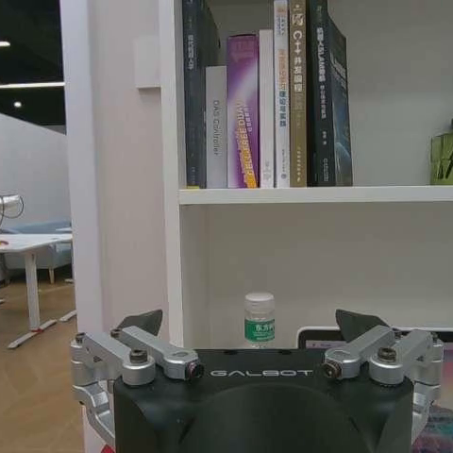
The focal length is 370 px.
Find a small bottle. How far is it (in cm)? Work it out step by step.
Position in the image: (260, 304)
Edge pixels: (244, 320), (274, 320)
Apparent size = 274 - 244 = 30 px
Real size ≈ 3.8 cm
Distance from the camera = focal length · real size / apparent size = 370 · 3.8 / 30 = 46.9 cm
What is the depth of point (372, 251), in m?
0.677
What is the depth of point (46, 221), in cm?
553.7
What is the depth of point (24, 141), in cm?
515.4
